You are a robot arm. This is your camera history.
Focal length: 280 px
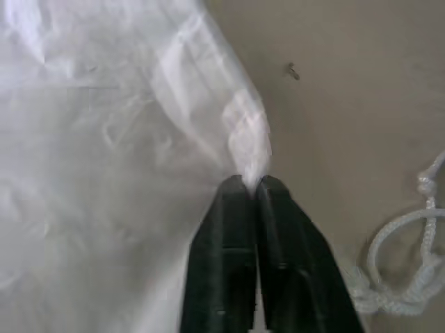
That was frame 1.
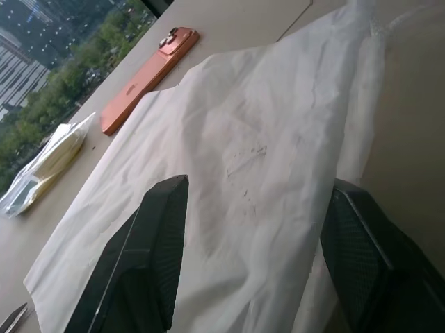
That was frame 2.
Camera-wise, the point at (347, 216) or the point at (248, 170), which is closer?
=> point at (347, 216)
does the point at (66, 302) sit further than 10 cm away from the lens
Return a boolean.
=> True
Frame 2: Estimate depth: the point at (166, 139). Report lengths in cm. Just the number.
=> 20.8
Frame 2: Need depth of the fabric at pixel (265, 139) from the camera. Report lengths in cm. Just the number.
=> 14.1
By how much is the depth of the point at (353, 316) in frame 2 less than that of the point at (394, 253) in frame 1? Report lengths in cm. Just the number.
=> 3.5
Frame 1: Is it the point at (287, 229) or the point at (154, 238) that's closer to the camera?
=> point at (287, 229)
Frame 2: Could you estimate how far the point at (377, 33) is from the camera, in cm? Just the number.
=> 12.3
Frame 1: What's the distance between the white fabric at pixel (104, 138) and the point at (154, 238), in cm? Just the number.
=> 4.1
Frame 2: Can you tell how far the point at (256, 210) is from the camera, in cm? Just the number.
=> 11.5
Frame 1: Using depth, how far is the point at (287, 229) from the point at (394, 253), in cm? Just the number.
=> 6.3
